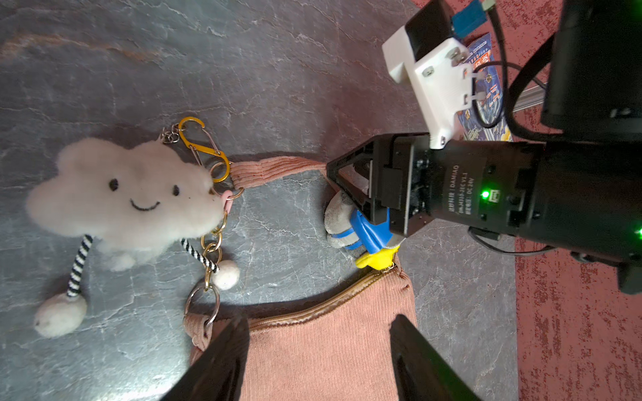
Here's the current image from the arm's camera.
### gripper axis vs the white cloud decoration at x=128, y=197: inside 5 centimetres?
No.

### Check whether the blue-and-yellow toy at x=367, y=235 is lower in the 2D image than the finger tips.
No.

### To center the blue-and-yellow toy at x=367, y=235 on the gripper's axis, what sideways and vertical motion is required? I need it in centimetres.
right 4.5, down 3.2

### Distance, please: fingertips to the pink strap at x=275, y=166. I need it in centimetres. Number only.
15.8

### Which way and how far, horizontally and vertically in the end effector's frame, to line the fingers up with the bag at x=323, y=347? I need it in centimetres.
right 0.5, down 13.7

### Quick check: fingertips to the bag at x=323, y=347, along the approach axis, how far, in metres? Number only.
0.076

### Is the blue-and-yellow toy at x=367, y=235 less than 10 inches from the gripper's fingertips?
Yes.

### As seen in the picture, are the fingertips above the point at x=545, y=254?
No.

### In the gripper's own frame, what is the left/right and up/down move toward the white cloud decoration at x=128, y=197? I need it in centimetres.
left 11.8, up 2.5

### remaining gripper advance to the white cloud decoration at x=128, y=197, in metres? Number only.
0.063

